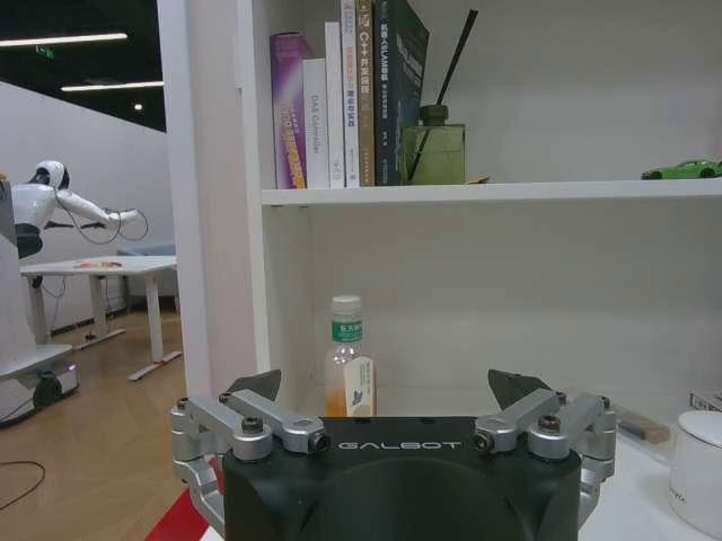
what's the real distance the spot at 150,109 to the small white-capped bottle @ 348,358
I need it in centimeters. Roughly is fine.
704 centimeters
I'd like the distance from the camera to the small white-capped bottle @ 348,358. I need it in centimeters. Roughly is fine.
58 centimeters
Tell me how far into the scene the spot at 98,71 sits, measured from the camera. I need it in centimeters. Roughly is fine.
650 centimeters
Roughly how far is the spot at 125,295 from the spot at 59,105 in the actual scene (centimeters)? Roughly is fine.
205 centimeters
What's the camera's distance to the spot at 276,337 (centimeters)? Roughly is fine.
61 centimeters
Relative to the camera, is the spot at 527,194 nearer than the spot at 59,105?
Yes
